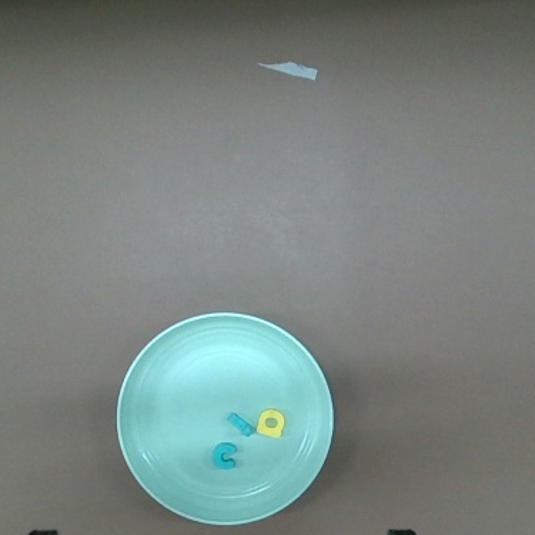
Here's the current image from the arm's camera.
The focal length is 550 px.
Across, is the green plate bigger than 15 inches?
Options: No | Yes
No
